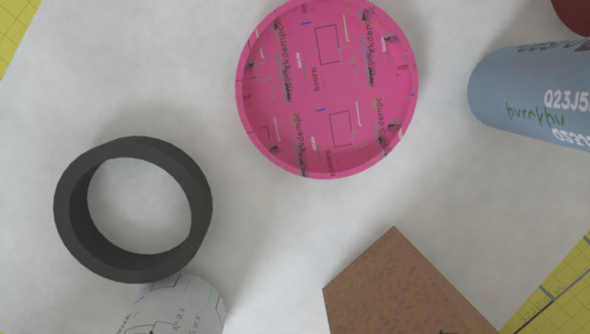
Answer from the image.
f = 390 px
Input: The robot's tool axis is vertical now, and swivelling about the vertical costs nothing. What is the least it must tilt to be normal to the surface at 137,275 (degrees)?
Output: 0 degrees
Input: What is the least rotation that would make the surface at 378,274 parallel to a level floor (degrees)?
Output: 90 degrees
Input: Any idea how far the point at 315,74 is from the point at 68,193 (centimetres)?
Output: 17.1 centimetres
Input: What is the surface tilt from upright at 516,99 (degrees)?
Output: 0 degrees
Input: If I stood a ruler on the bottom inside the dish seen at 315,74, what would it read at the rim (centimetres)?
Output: 1.3 centimetres
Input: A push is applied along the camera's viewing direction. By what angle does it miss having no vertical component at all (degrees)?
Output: 76 degrees
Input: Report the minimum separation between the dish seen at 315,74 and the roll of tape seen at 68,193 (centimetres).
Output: 4.2 centimetres
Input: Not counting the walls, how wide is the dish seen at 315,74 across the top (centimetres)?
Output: 10.4 centimetres
